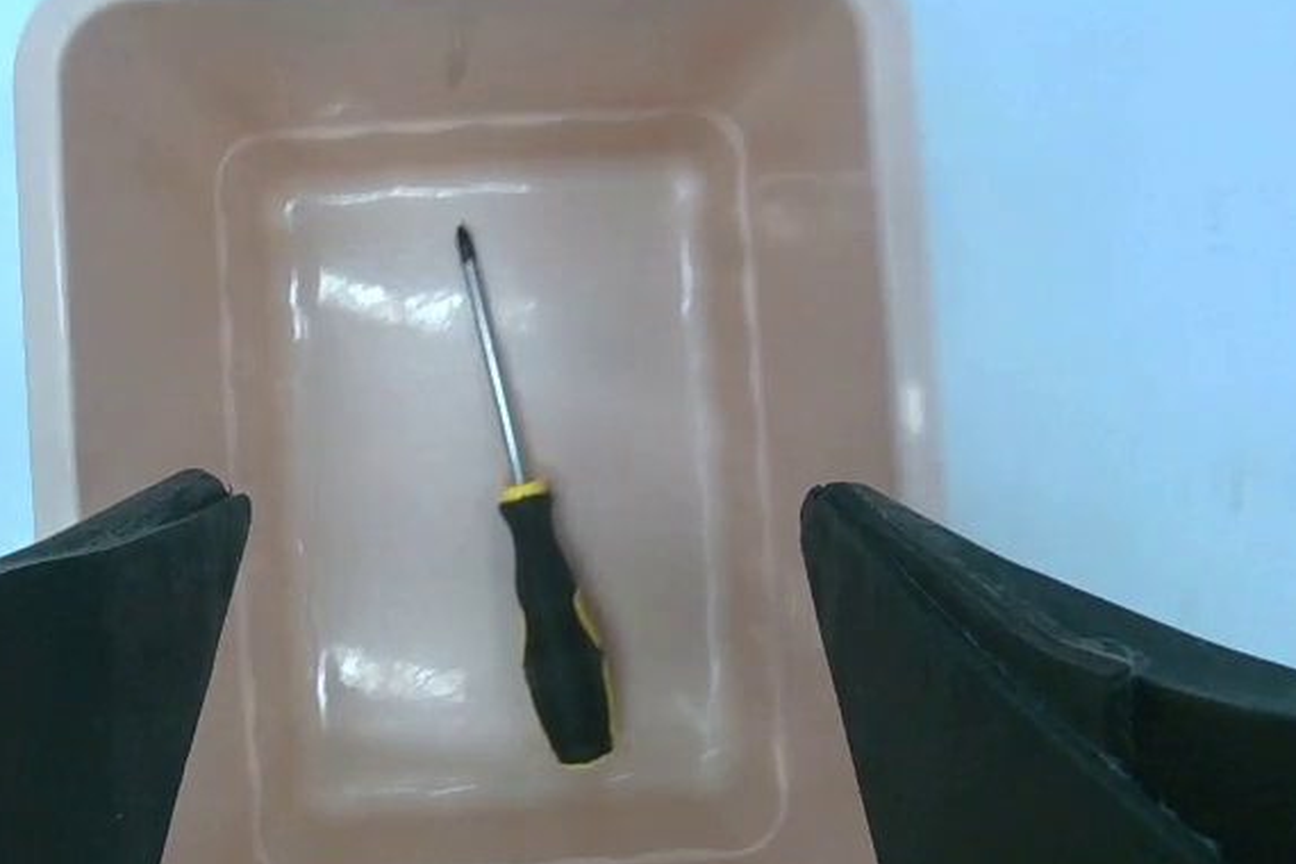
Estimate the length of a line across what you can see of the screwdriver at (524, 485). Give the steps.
Actual size ≈ 18.9 cm
Edges: (467, 229), (586, 761)
Size in the image = √((586 - 467)² + (761 - 229)²) = 545 px
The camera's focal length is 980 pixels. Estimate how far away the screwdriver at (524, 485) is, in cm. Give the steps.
Distance from the camera = focal length × actual size / size in the image = 980 × 18.9 / 545 = 34.0 cm
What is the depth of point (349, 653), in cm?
35.2
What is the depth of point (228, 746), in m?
0.304
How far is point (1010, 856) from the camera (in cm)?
8.5
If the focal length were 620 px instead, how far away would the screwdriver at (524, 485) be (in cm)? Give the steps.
Distance from the camera = focal length × actual size / size in the image = 620 × 18.9 / 545 = 21.5 cm
